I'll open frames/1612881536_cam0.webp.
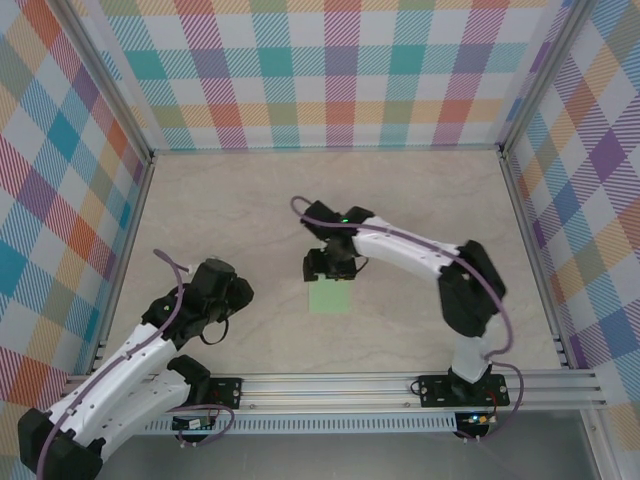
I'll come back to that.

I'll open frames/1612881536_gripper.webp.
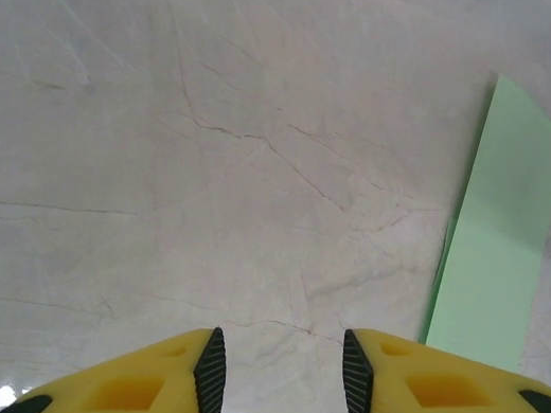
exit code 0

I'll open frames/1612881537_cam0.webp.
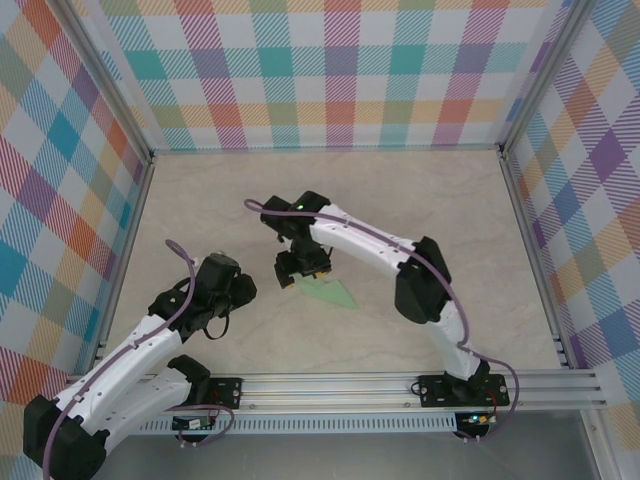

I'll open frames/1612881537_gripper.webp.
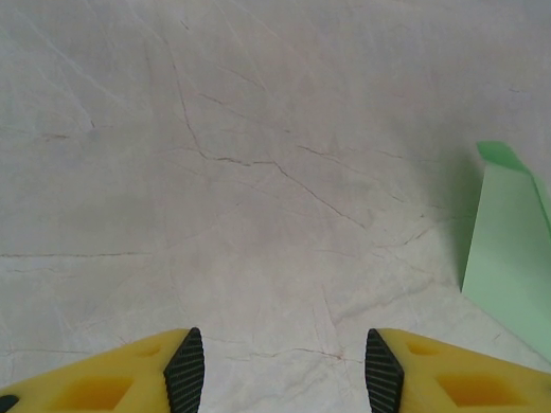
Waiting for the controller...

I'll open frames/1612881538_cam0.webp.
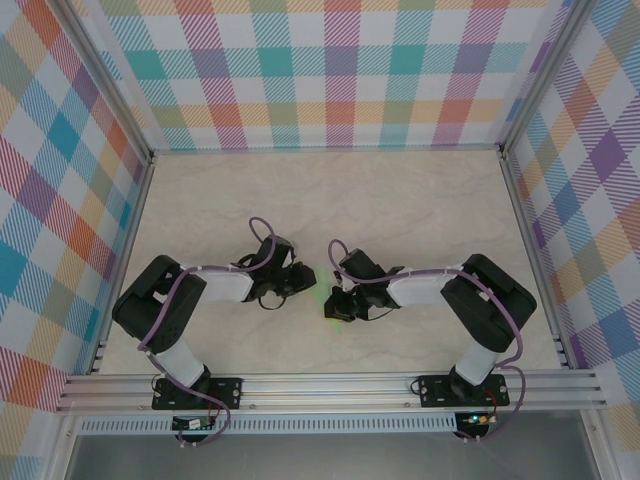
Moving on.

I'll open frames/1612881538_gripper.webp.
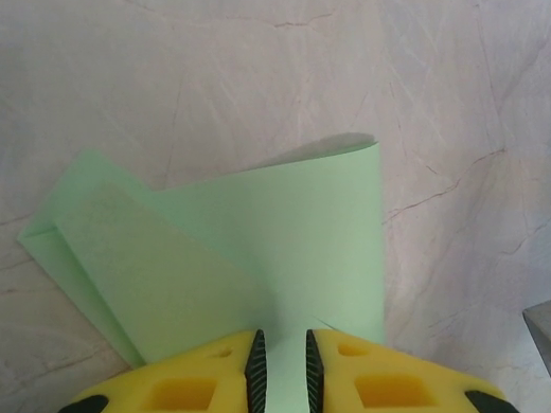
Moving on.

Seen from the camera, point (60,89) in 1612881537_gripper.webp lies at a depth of 17.2 cm.
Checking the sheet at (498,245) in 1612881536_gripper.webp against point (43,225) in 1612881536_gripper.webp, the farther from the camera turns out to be the sheet at (498,245) in 1612881536_gripper.webp.
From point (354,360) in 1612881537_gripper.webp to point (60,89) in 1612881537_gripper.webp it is 18.7 cm.
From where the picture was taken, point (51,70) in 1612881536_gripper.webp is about 16.7 cm away.
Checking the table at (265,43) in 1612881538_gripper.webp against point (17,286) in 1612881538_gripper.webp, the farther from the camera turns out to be the table at (265,43) in 1612881538_gripper.webp.
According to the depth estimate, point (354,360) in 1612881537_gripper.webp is 21.5 cm from the camera.
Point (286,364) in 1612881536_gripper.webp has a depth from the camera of 21.4 cm.
